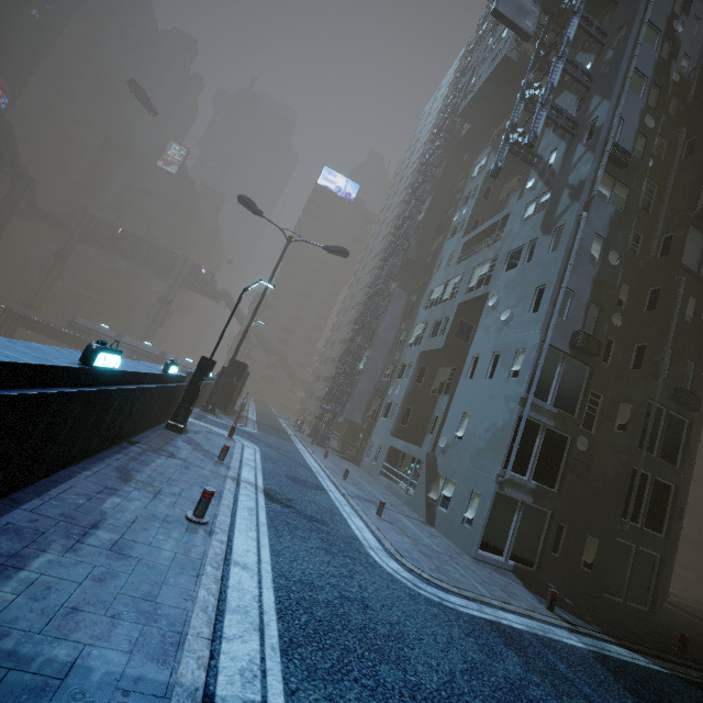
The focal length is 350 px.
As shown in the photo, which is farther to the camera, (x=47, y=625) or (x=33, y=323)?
(x=33, y=323)

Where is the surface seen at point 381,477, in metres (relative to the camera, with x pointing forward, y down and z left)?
(21.36, 7.64, -1.84)

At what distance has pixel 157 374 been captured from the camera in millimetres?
10734

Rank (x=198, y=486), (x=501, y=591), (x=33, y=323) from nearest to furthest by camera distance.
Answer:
1. (x=198, y=486)
2. (x=501, y=591)
3. (x=33, y=323)

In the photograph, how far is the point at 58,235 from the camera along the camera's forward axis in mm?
70812

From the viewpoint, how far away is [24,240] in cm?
7650

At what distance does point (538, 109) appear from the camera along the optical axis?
667 inches

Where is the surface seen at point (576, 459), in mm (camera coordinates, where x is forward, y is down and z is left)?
(15430, 4749, -9861)

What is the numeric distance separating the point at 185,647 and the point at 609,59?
88.3 feet

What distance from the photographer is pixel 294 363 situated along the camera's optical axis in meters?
77.6

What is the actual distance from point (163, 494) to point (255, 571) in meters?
2.87

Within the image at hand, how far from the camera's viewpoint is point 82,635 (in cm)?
342

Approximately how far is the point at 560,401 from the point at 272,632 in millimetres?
13551

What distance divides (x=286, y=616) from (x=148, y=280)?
83307mm

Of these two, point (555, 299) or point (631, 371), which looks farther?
point (631, 371)

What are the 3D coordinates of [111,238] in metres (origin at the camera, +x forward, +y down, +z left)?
(59.75, -19.14, 40.80)

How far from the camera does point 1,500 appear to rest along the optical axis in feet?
16.4

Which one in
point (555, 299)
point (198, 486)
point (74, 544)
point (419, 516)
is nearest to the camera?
point (74, 544)

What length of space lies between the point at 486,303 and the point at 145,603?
18233 millimetres

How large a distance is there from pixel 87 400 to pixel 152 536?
2.70m

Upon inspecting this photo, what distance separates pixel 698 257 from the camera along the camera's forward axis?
17016mm

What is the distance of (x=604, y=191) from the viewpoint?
1561cm
